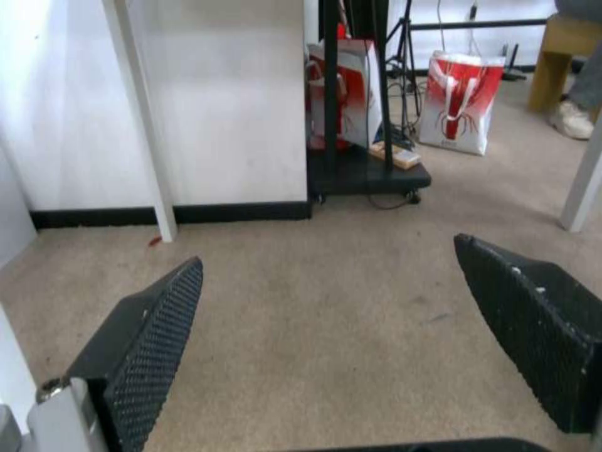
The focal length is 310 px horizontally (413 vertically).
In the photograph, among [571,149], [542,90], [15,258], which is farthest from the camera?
[542,90]

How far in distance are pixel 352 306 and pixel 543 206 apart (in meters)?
0.785

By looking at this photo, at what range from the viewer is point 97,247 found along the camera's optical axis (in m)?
0.904

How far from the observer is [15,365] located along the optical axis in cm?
43.1

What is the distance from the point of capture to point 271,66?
81.7 cm

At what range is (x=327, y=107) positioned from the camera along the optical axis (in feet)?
3.184

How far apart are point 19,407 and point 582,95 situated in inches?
86.45

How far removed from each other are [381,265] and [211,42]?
0.628 meters

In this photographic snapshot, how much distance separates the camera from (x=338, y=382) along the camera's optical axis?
56.1cm

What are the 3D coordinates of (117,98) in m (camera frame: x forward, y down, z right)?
(0.839, -0.280, -0.519)

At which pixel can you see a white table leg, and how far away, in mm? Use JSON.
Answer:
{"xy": [143, 119], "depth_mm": 773}

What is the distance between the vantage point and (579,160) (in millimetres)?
1301

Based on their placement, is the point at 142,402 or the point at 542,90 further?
the point at 542,90

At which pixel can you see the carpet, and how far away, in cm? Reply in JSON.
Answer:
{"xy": [326, 302], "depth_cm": 71.5}

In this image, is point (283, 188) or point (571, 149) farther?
point (571, 149)

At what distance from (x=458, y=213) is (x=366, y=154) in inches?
14.15

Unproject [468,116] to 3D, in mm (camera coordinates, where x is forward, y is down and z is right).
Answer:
(1310, -376, 718)

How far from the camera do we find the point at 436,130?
1415mm

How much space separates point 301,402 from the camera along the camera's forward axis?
533 millimetres
